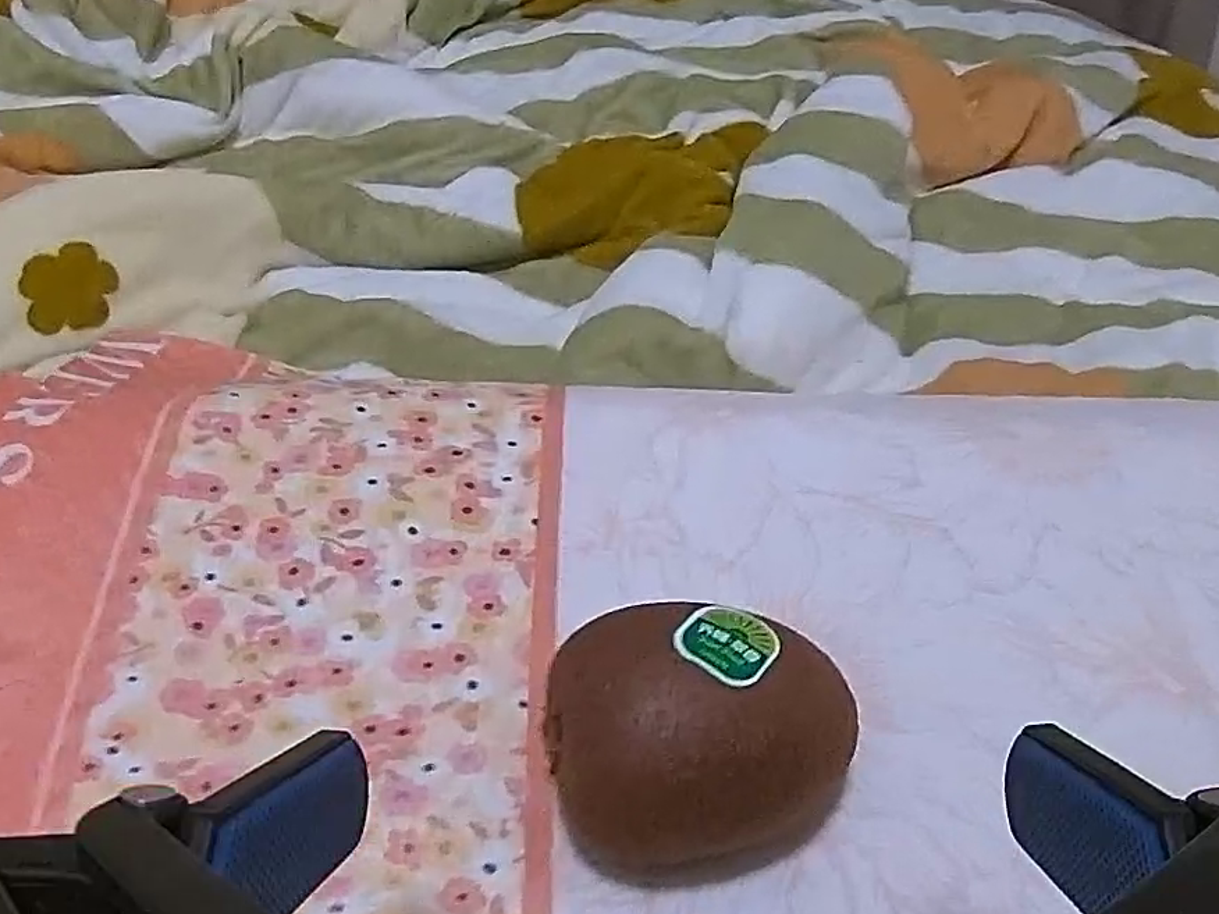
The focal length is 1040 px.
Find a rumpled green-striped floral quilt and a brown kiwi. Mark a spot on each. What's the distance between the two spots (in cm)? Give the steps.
Rumpled green-striped floral quilt: pixel (483, 163), depth ~ 69.6 cm
Brown kiwi: pixel (699, 736), depth ~ 18.6 cm
Gap in the image plane ~ 31.8 cm
Depth gap = 69.6 - 18.6 = 51.0 cm
Straight-line distance = sqrt(gap in the image plane**2 + depth gap**2) = sqrt(31.8**2 + 51.0**2) = 60.1 cm
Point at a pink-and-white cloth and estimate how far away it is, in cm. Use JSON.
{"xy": [970, 539], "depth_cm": 27.4}
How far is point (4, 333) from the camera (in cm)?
53.2
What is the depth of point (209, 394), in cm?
28.2
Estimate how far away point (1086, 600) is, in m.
0.26
